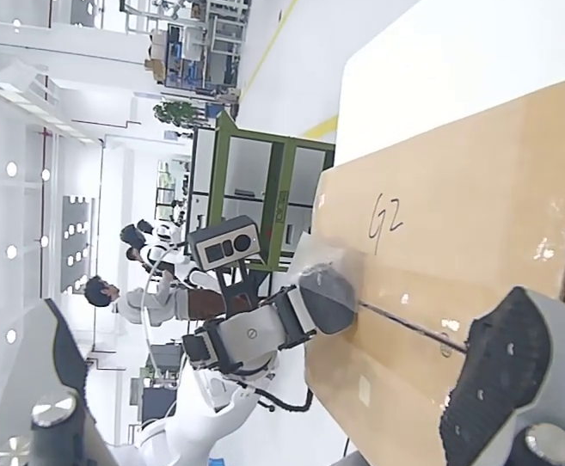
Determine whether pixel (184, 45) or pixel (562, 288) is closer to the camera.

pixel (562, 288)

Which is nearer in depth, pixel (430, 190) or pixel (233, 345)?

pixel (430, 190)

Are the camera and pixel (543, 62) separated by more than 20cm?

yes

what is distance of pixel (404, 146) to the camera
Give it in centimeters.

~28.4cm

